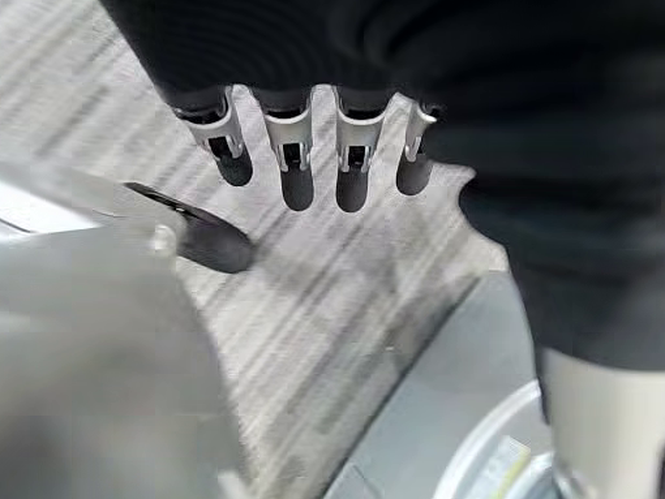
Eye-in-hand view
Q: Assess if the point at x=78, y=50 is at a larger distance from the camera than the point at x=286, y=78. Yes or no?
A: Yes
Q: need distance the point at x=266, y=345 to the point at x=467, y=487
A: The point at x=266, y=345 and the point at x=467, y=487 sit about 10.4in from each other.
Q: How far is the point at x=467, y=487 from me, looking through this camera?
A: The camera sees the point at x=467, y=487 at a depth of 15.0in.
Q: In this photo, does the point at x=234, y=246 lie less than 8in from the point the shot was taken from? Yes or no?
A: No
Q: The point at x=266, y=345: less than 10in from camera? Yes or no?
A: No
